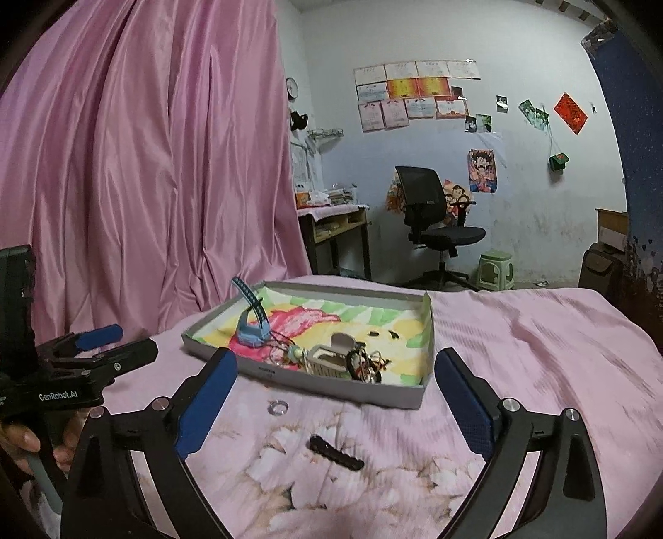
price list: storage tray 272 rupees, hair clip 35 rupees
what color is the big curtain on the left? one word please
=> pink
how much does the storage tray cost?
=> 272 rupees
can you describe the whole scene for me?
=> it's a bedroom seen from a gripper camera, with a shallow tray of small items sitting on the bed. a few small things lie on the bedding in front of the tray. behind it there's a desk, some seating and a pale wall with papers and decorations stuck on it.
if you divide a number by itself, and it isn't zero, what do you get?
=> you always get 1.
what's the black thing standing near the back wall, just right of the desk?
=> it's an office chair on a wheeled base.
Check whether the bed located at (538, 353) lies at a greater depth than the point at (319, 452). (Y/N)
=> Y.
